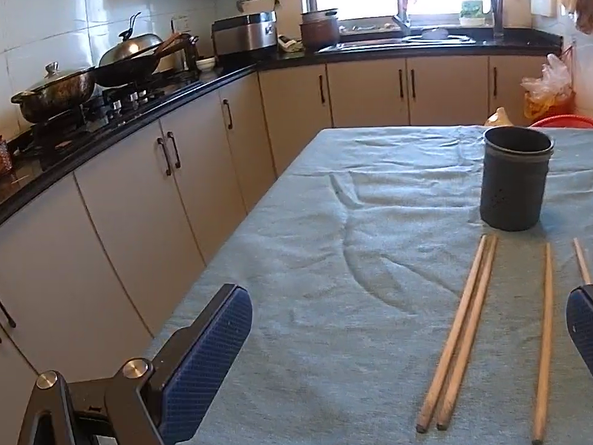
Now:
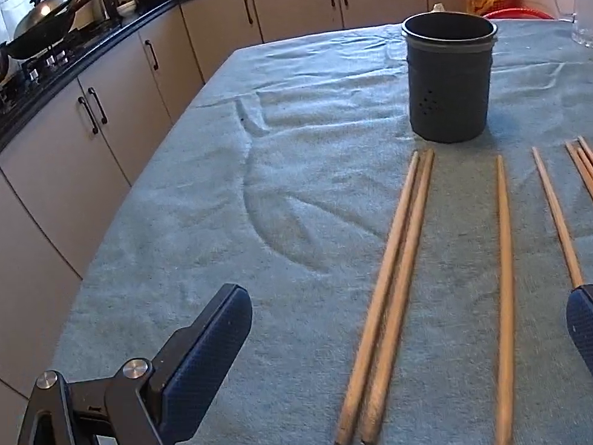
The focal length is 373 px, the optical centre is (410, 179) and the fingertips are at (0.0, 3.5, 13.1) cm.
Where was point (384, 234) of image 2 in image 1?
[458, 292]
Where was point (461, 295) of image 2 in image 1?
[514, 336]
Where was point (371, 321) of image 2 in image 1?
[448, 348]
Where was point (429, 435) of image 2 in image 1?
[486, 424]
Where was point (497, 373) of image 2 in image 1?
[537, 387]
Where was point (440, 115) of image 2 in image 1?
[505, 208]
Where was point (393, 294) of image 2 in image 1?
[465, 331]
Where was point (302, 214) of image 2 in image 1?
[395, 272]
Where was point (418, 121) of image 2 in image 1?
[487, 212]
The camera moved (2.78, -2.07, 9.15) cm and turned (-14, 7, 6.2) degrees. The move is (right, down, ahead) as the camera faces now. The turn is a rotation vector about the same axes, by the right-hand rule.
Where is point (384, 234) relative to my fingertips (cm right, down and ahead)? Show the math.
In image 1: (458, 292)
Lens distortion: too large to triangulate
Estimated depth ≈ 25.5 cm
Right of the camera = (x − centre x) × depth / focal length = (384 − 410) × 25.5 / 373 = -1.8 cm
Down from the camera = (y − centre y) × depth / focal length = (234 − 179) × 25.5 / 373 = 3.8 cm
Offset = (right, down, depth) − fingertips = (-1.8, 3.8, 25.5) − (0.0, 3.5, 13.1) = (-1.8, 0.3, 12.4) cm
Would the fingertips close on that exact spot? no
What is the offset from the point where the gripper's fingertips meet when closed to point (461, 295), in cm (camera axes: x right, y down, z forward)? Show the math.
In image 1: (514, 336)
Lens distortion: too large to triangulate
Estimated depth ≈ 21.4 cm
Right of the camera ≈ 3.1 cm
Down from the camera ≈ 7.0 cm
Offset = (right, down, depth) − fingertips = (3.1, 7.0, 21.4) − (0.0, 3.5, 13.1) = (3.1, 3.5, 8.3) cm
Would the fingertips close on that exact spot? no
